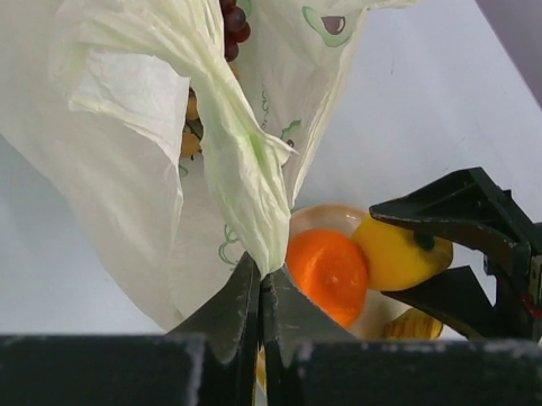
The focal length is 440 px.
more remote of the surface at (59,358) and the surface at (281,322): surface at (281,322)
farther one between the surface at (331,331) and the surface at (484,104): surface at (484,104)
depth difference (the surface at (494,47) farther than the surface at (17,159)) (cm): 35.7
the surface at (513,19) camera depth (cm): 71.1
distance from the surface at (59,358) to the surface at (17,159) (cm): 31.8
